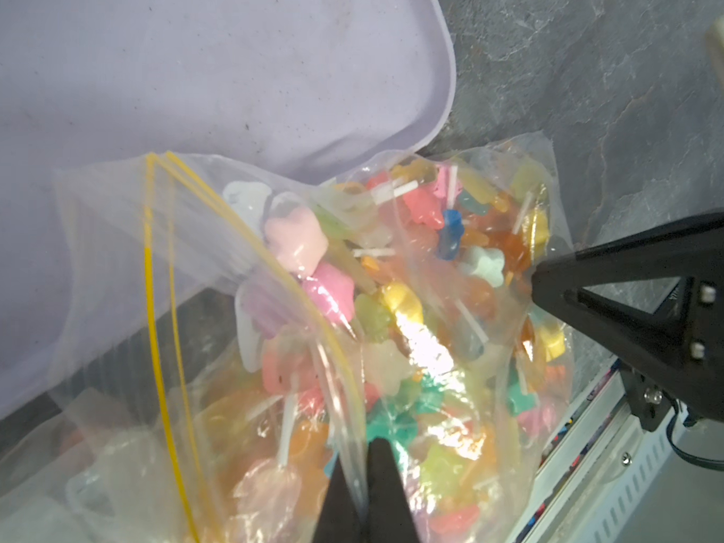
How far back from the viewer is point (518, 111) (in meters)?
0.195

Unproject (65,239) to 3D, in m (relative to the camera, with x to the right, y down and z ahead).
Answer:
(-0.090, -0.009, 0.107)

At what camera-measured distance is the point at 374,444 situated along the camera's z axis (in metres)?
0.092

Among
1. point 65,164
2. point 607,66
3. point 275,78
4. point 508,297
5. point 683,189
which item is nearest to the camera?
point 65,164

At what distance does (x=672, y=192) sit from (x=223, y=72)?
323 millimetres

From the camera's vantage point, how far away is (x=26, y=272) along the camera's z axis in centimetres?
10.4

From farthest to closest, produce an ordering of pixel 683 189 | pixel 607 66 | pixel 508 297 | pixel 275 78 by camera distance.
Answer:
pixel 683 189 > pixel 607 66 > pixel 508 297 > pixel 275 78

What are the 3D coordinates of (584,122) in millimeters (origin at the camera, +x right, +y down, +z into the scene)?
(138, -86, 222)

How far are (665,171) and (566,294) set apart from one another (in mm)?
198

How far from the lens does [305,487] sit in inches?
4.63

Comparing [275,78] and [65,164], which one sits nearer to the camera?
[65,164]

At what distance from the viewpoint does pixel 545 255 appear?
168 millimetres

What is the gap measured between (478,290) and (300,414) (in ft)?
0.282

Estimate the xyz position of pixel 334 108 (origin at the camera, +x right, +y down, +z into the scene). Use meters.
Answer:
(-0.011, -0.062, 0.143)

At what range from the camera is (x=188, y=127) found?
0.392 ft

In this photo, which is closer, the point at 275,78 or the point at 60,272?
the point at 60,272

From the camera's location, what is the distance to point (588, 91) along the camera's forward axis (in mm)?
221

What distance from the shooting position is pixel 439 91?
0.157 m

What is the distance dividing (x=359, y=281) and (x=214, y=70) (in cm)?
8.5

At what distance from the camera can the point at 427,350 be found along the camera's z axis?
13.6 cm

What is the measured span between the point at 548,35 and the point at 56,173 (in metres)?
0.240

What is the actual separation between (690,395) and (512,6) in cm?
18.5

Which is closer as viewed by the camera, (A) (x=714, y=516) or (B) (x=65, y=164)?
(B) (x=65, y=164)
